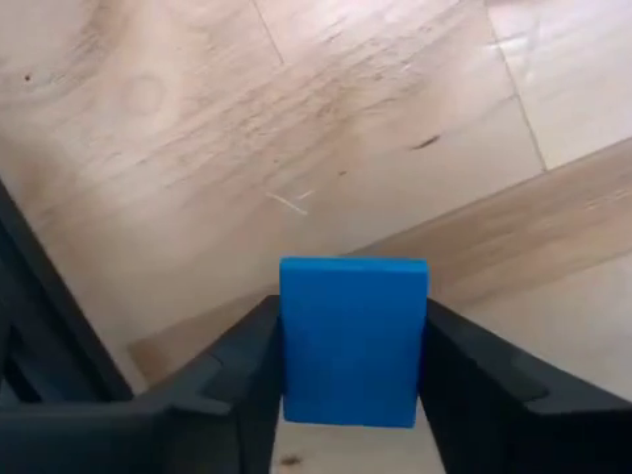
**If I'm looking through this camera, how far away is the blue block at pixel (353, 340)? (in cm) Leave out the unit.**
8.9

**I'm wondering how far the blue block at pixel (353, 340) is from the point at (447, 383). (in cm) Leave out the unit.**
2.0

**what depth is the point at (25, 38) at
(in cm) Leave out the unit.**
9.6

